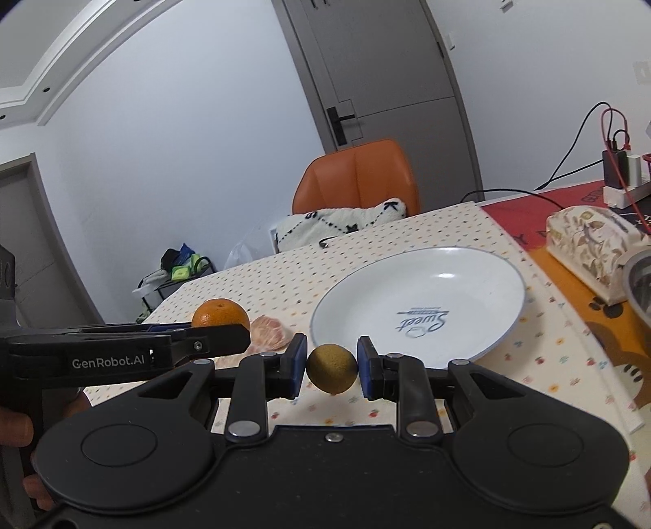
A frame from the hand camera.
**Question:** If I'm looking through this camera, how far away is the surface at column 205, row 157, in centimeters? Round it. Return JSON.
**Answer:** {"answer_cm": 176}

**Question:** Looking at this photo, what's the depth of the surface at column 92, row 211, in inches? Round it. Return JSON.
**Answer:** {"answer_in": 77}

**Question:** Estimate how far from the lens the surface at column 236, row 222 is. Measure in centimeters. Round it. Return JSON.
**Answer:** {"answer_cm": 194}

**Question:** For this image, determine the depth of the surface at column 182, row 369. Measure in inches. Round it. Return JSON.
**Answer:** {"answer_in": 3}

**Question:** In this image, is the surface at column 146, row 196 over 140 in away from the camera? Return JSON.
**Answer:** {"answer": false}

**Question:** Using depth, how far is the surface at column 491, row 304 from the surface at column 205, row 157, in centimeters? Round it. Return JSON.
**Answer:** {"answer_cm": 195}

